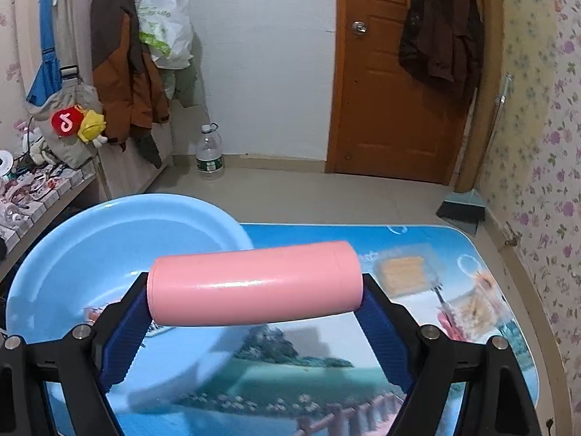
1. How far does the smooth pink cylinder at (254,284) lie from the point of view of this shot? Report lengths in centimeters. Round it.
Around 10 centimeters.
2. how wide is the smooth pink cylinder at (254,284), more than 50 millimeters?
No.
